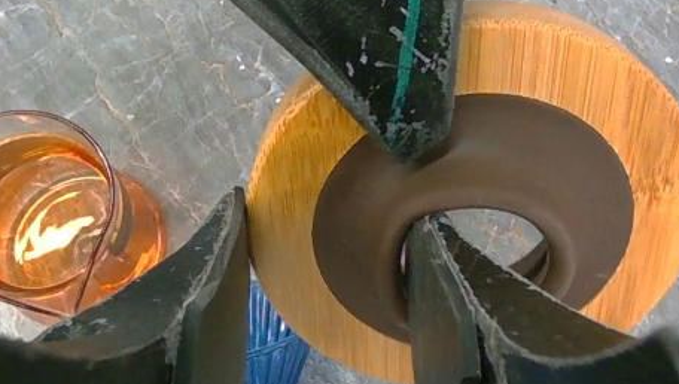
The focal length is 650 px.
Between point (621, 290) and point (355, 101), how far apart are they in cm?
7.7

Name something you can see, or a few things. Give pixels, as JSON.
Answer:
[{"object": "bamboo ring", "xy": [606, 146]}]

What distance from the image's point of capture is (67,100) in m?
0.381

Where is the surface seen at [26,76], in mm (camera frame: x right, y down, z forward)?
(-187, -69, 379)

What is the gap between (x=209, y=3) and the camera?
408 mm

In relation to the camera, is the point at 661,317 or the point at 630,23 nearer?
the point at 661,317

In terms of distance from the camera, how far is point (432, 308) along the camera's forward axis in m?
0.102

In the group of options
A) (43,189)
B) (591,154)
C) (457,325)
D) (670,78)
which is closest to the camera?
(457,325)

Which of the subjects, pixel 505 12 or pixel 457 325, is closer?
pixel 457 325

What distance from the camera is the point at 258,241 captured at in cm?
13.8

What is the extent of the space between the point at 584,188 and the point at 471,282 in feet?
0.166

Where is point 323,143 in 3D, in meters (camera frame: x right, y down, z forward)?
(-0.003, -0.010, 0.127)

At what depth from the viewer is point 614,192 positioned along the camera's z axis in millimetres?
132

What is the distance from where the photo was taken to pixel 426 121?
0.119 meters

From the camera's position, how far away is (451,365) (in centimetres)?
8.7

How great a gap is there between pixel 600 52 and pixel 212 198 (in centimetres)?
29.2

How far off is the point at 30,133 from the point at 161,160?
12.6 centimetres

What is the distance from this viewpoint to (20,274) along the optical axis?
28.2cm
